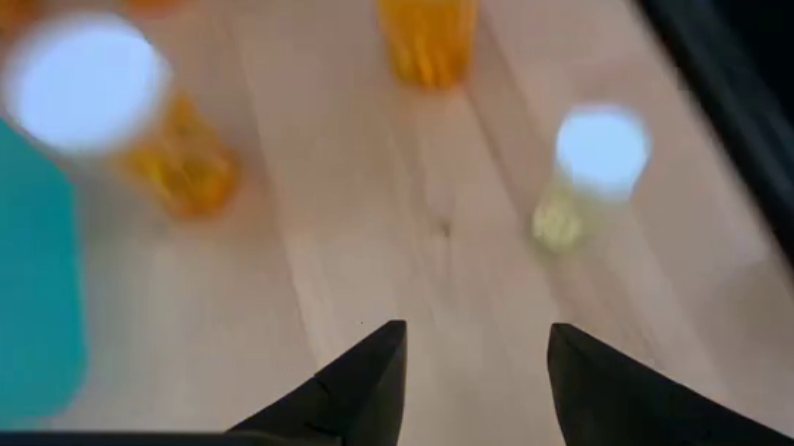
### Which side of the white cap at <88, 72>, right or left from the camera's view, can a gripper come in from sideways with no risk of bumping the small pale bottle at <602, 140>?
Left

### Scrolling through this picture from its lower end, which of the white cap at <88, 72> or the small pale bottle at <602, 140> do you come across first?
The small pale bottle

### If a divider is placed between the small pale bottle at <602, 140> and the white cap at <88, 72>, on which side of it in the image does the white cap at <88, 72> end up, right or left?
Left

### Suppose the wrist-camera picture is spun 180 degrees. Of the small pale bottle at <602, 140> or the white cap at <88, 72>, which ends up closer to the image's top?
The small pale bottle

